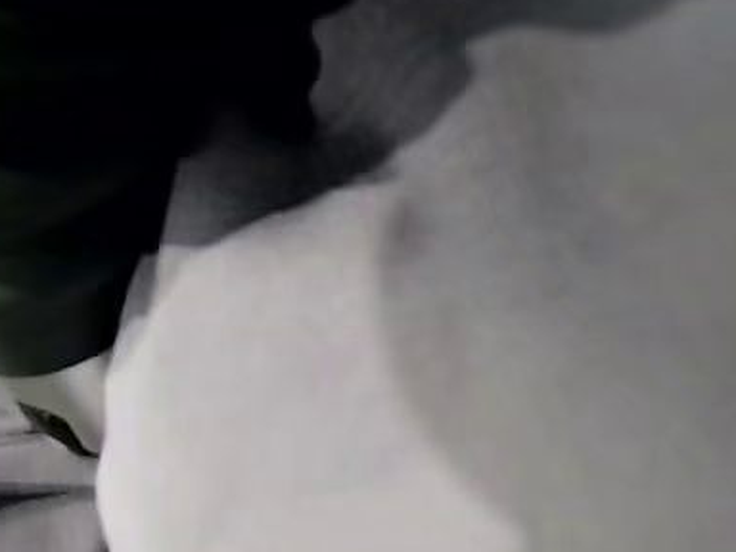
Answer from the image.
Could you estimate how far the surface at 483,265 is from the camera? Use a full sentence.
From the look of it, the surface at 483,265 is 66 millimetres from the camera.
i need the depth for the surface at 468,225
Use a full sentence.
In camera coordinates, the surface at 468,225 has a depth of 69 millimetres.
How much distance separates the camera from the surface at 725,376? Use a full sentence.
The range from the camera to the surface at 725,376 is 64 millimetres.
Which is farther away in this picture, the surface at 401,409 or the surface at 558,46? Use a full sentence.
Between the surface at 401,409 and the surface at 558,46, the one lying at greater depth is the surface at 558,46.
